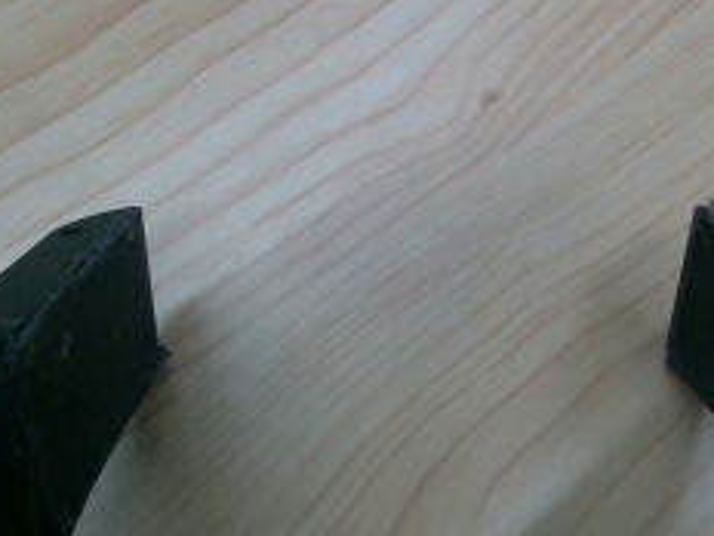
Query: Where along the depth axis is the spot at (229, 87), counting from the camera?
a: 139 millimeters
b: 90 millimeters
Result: a
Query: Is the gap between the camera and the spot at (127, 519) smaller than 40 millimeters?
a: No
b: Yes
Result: a
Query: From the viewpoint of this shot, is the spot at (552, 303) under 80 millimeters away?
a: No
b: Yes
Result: a
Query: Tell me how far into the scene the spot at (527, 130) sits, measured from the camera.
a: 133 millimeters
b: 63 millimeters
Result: a
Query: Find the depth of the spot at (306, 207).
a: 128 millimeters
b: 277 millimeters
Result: a
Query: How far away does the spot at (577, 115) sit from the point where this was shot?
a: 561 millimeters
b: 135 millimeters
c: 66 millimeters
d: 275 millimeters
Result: b
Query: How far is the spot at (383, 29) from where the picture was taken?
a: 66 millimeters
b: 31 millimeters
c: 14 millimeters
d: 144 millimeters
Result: d
